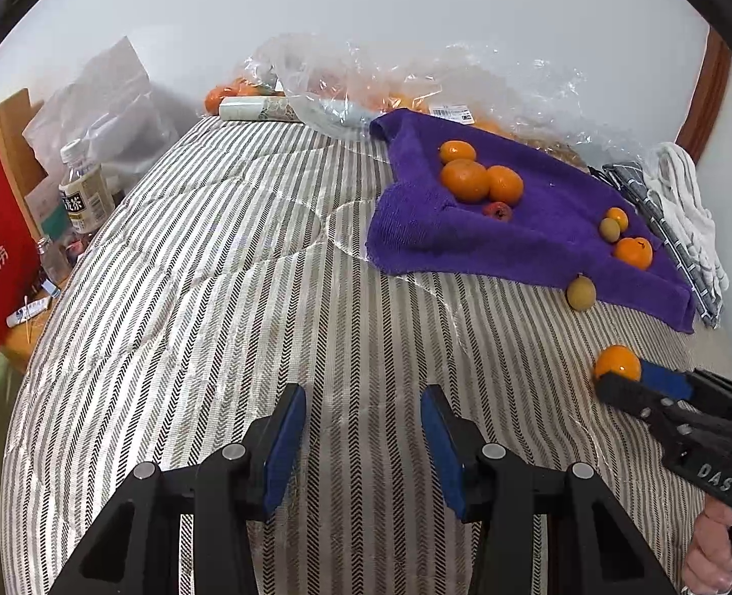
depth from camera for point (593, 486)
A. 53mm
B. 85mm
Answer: A.
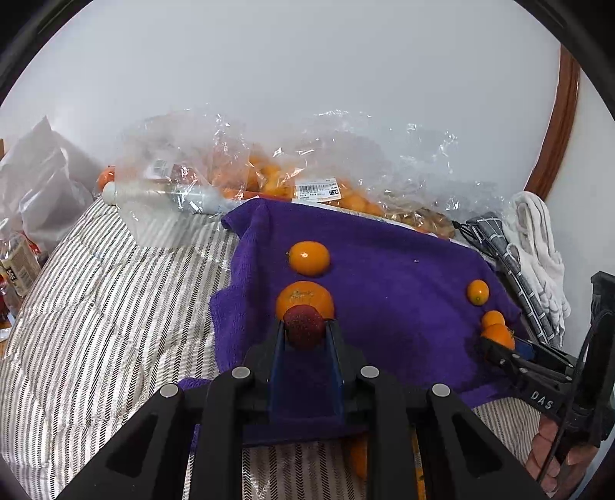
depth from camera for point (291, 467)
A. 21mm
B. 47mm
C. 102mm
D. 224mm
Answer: C.
